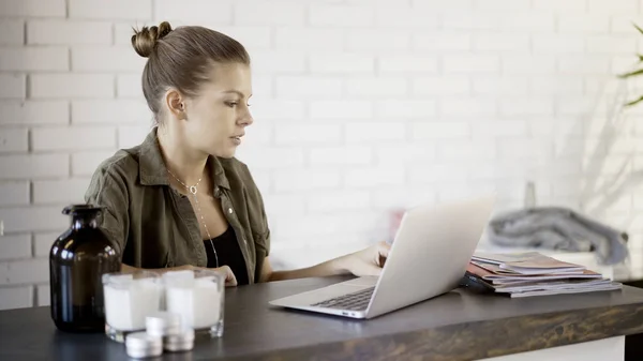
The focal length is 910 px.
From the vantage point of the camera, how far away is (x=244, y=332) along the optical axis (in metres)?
1.65

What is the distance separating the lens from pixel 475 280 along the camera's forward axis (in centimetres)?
211

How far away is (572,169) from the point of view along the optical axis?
4008 mm

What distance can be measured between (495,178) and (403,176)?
45cm

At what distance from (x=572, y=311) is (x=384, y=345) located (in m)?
0.47

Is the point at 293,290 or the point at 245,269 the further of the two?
the point at 245,269

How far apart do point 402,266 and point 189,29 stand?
3.22 ft

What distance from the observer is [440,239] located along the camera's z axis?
1.88 metres

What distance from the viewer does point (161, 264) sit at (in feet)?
7.71

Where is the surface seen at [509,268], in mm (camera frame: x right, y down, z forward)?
(434, 203, 2109)

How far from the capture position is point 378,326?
5.66 feet

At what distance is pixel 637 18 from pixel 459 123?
1051 millimetres

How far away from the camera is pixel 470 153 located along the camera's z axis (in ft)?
12.4

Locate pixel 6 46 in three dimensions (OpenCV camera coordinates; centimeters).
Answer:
(-100, -42, 289)

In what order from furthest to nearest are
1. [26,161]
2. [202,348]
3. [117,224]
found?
[26,161]
[117,224]
[202,348]

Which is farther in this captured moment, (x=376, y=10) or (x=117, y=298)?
(x=376, y=10)

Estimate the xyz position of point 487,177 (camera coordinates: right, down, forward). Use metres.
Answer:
(0.69, -0.01, 3.82)

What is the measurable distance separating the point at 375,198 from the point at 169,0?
1103 millimetres

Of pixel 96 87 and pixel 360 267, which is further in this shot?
pixel 96 87

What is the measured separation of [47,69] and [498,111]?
72.7 inches

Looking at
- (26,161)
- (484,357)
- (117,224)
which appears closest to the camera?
(484,357)

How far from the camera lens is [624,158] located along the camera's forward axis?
4109 mm

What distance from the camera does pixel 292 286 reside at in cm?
216
